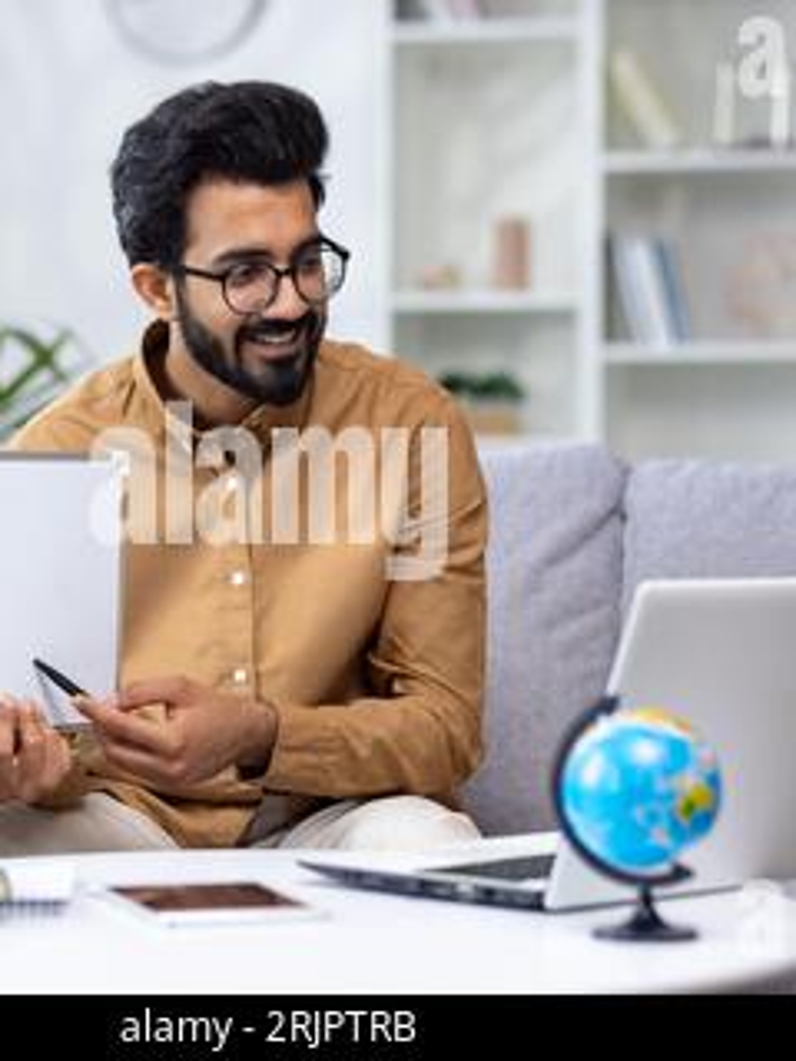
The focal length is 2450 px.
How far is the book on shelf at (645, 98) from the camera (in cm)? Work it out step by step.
Opposite edges: (612, 50), (672, 148)
Real size ≈ 22.9 cm
Size in the image = √((672 − 612)² + (148 − 50)²) = 115 px
Distance = focal length × real size ÷ size in the image = 2450 × 22.9 ÷ 115 = 487.9 cm
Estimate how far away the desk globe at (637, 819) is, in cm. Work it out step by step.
Opposite edges: (614, 695), (614, 941)
Real size ≈ 15.1 cm
Size in the image = 941 − 695 = 246 px
Distance = focal length × real size ÷ size in the image = 2450 × 15.1 ÷ 246 = 150.4 cm
